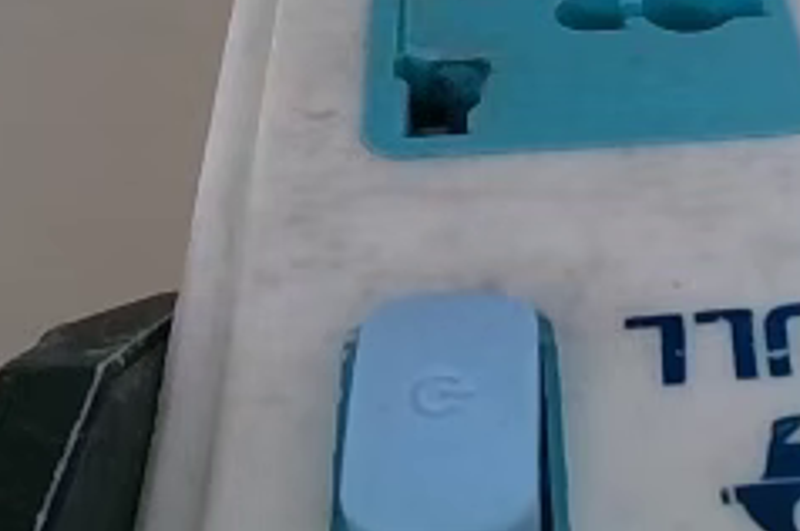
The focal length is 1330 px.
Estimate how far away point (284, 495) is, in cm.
7.3
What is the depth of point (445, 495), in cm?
7.0
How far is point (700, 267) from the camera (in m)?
0.084
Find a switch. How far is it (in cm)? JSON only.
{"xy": [445, 401], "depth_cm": 7.4}
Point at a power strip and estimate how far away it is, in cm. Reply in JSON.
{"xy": [586, 62], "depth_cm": 9.9}
